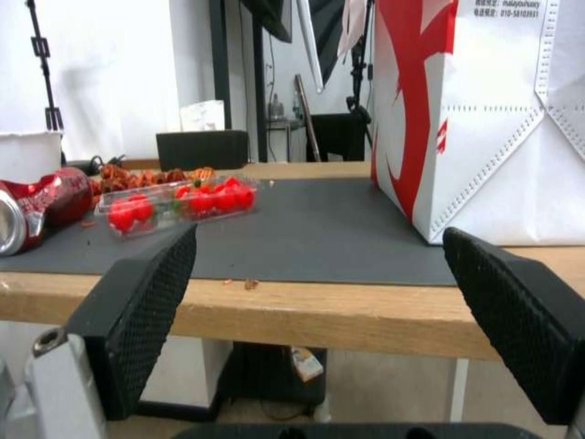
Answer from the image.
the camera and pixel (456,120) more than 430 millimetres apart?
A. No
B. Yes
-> A. No
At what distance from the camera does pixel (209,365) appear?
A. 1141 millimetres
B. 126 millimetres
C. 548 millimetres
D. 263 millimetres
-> A. 1141 millimetres
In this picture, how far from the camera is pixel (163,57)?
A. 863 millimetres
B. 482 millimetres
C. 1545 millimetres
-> A. 863 millimetres
